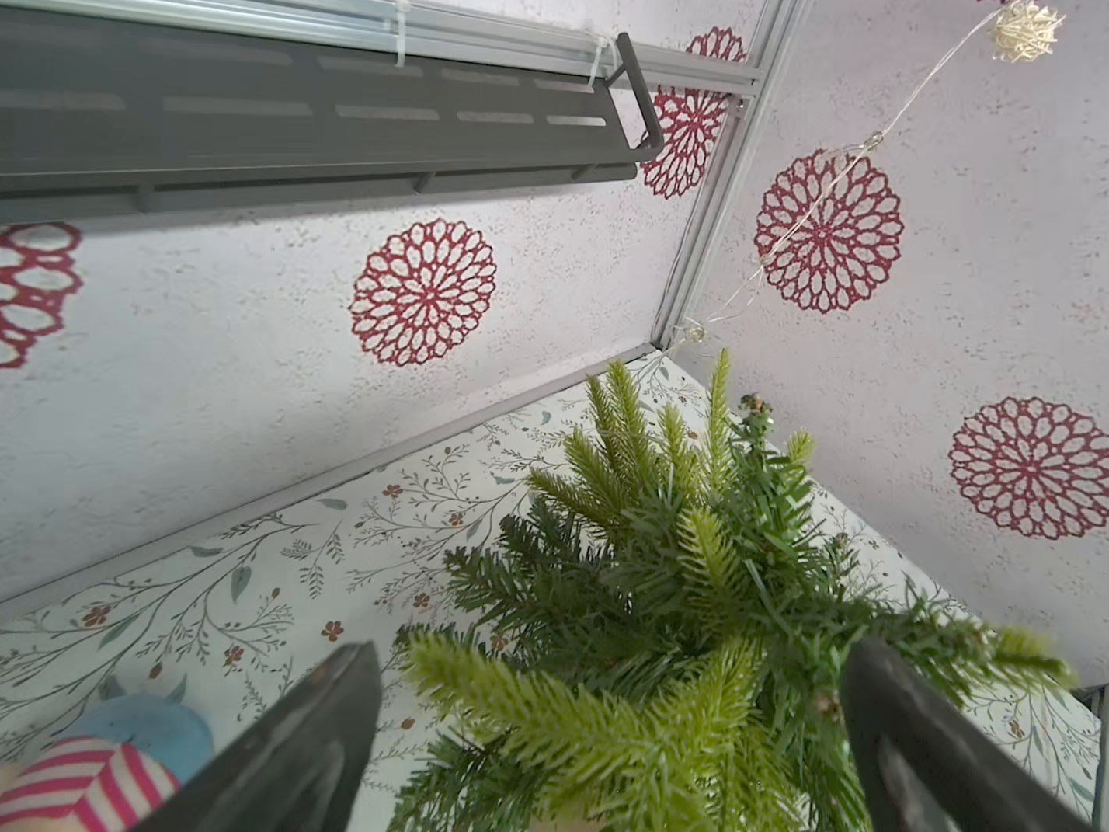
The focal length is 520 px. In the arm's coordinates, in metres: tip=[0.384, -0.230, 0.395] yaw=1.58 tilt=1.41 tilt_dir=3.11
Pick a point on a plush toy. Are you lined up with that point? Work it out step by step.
Plush toy: at (119, 761)
Going straight down, the gripper lands at: (563, 795)
Error right in the image: about -0.222 m
Error up in the image: about 0.069 m
Image right, in the arm's axes = (cos(yaw), sin(yaw)) = (cos(1.58), sin(1.58)) = (-0.009, 1.000)
Image up, in the arm's axes = (-sin(yaw), cos(yaw)) = (-1.000, -0.009)
Move = error right * image right + error up * image up = -0.222 * (-0.009, 1.000) + 0.069 * (-1.000, -0.009) = (-0.067, -0.223) m
Goal = tip + move = (0.384, -0.230) + (-0.067, -0.223) = (0.317, -0.453) m
Length of the move = sqrt((-0.067)^2 + (-0.223)^2) = 0.233 m
Lined up (within 0.02 m)? 0.233 >= 0.02, so no
